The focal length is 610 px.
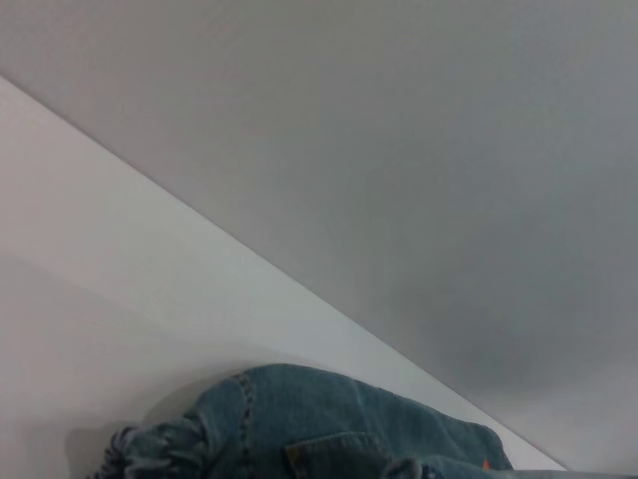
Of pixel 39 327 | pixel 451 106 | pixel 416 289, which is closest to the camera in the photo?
pixel 39 327

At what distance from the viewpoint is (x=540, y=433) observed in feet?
2.303

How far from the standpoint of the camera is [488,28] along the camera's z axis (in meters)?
0.313

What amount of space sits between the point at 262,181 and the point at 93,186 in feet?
0.325

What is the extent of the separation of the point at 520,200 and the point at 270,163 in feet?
0.560

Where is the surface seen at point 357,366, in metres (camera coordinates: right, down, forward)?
(0.036, 0.100, 0.485)

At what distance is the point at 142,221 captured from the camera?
0.361m

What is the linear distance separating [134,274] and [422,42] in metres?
0.195

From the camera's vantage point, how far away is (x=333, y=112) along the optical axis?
1.131ft

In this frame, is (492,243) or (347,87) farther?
(492,243)

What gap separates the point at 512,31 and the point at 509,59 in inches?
0.65

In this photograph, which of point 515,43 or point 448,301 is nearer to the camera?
point 515,43

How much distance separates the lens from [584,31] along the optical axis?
0.319 m

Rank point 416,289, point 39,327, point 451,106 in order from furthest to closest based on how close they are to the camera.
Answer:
point 416,289, point 451,106, point 39,327

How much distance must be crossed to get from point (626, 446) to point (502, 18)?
64.3cm

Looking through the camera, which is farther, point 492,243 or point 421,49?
point 492,243

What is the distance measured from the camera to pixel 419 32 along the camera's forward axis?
0.312 meters

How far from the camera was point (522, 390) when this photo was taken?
2.042 ft

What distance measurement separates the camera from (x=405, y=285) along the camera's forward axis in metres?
0.473

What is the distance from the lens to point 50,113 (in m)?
0.337

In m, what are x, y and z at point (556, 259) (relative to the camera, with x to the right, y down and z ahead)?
(0.185, 0.014, 0.463)

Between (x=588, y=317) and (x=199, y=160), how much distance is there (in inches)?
14.35

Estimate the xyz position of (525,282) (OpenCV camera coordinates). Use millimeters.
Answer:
(168, 33, 482)
